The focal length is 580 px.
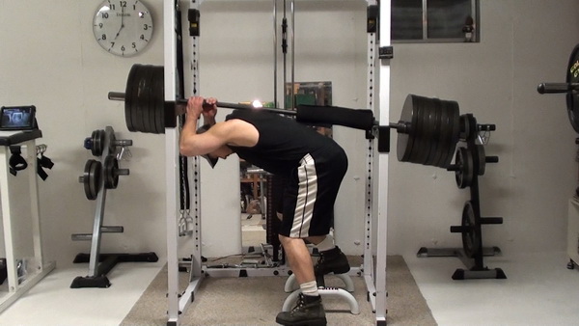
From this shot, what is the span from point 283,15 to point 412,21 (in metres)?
0.96

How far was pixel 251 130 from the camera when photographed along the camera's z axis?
9.93 feet

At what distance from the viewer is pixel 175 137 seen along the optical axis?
2.99 meters

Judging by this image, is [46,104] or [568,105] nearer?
[568,105]

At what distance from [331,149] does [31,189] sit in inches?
83.5

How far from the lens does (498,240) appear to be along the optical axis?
4.41 meters

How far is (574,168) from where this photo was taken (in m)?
4.35

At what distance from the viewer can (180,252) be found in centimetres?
438

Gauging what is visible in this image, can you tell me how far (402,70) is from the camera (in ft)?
14.0

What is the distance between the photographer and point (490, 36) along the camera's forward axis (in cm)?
425

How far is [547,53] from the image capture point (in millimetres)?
4270

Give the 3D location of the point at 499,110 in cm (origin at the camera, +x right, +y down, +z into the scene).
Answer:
(157, -39, 431)

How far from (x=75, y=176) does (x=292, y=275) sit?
1865 millimetres

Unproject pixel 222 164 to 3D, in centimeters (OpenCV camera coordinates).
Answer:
(-50, 1, 432)

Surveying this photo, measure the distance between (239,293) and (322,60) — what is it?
179 centimetres

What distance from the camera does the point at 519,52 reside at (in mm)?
4270

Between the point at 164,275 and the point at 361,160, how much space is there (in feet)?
5.40

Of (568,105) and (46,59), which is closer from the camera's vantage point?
(568,105)

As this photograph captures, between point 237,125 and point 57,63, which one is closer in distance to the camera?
point 237,125

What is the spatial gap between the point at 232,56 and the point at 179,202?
3.72 ft

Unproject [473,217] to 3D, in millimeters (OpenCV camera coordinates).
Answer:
(1269, 376, 3973)
